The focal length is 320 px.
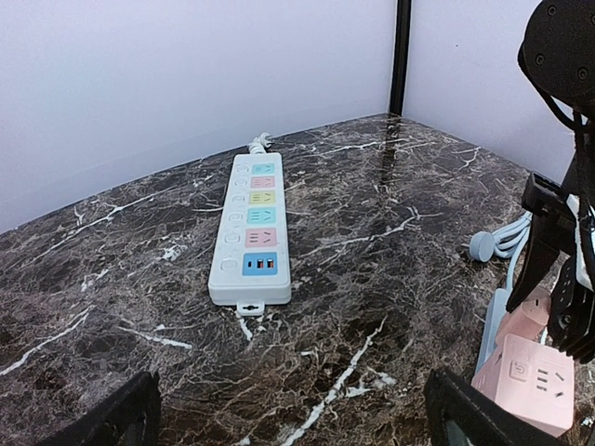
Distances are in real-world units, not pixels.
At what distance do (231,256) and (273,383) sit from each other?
0.444 feet

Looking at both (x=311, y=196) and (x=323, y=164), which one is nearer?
(x=311, y=196)

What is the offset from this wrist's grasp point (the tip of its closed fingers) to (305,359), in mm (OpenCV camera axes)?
(11, 62, 166)

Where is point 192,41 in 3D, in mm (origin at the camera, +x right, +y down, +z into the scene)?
(-178, -336, 502)

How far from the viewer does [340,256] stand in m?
0.364

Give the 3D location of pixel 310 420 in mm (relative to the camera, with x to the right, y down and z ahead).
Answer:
(16, 150, 212)

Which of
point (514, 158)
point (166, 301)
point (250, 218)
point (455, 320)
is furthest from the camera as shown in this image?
point (514, 158)

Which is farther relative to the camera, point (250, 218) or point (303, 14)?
point (303, 14)

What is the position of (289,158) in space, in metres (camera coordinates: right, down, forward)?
(0.000, -0.123, 0.586)

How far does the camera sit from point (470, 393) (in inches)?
2.78

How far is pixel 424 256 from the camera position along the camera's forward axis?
1.179ft

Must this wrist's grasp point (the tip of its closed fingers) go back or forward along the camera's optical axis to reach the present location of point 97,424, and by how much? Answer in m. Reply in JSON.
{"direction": "back", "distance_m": 0.036}

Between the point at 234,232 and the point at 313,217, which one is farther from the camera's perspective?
the point at 313,217

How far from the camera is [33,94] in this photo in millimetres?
377

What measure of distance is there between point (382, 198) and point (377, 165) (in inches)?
4.52

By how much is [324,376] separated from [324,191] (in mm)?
300

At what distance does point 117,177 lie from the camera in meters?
0.540

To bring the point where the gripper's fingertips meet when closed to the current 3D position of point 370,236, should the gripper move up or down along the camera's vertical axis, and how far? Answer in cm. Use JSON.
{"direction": "up", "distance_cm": 3.9}

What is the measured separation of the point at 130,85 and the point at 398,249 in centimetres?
50.5

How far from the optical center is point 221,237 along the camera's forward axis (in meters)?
0.348

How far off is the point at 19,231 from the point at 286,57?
63.3 cm

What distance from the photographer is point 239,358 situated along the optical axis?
25.9cm

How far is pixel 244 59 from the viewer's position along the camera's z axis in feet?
1.907

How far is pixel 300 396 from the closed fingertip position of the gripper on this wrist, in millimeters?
160

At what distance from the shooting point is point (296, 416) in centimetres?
21.5

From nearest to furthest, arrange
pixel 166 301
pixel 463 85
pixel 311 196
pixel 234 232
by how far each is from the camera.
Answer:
pixel 166 301 → pixel 234 232 → pixel 311 196 → pixel 463 85

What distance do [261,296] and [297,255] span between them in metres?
0.085
